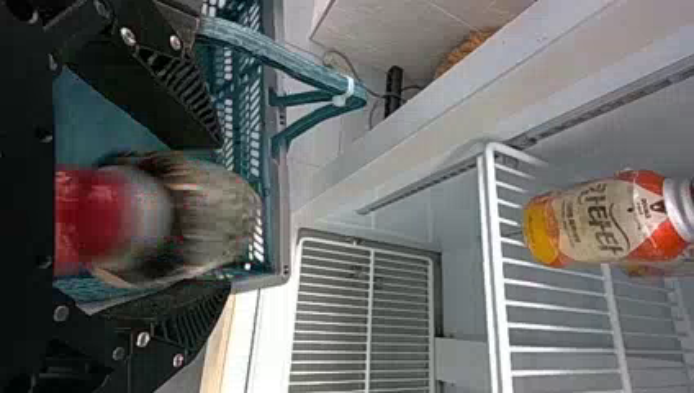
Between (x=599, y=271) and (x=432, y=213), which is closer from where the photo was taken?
(x=599, y=271)

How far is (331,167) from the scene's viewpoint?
0.51 meters

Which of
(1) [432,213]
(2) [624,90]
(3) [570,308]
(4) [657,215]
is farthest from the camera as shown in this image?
(1) [432,213]

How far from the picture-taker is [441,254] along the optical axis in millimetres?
870

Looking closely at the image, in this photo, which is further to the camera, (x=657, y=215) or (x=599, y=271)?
(x=599, y=271)

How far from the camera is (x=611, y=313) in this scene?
0.34m

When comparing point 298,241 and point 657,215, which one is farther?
point 298,241

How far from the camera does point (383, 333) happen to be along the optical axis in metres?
0.74

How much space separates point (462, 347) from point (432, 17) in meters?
1.01

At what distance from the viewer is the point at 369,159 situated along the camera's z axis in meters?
0.41

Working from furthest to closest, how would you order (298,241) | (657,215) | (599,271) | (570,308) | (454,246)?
(454,246) > (298,241) > (599,271) > (570,308) > (657,215)

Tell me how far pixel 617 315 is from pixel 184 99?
0.41 meters

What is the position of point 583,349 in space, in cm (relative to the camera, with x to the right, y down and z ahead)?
(20.8, 14.0, 31.8)

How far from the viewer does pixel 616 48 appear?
0.729 ft

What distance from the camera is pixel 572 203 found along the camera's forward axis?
0.891ft

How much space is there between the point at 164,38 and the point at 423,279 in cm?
77.7

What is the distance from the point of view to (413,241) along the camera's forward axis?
769 mm

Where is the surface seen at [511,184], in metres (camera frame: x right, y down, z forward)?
(0.147, -0.010, 0.328)

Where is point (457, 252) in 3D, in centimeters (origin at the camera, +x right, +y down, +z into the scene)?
(24.3, 13.4, 82.2)

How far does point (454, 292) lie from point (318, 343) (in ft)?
1.10

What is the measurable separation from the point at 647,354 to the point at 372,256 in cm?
47.7

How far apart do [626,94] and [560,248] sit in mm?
124

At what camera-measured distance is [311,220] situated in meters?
0.65
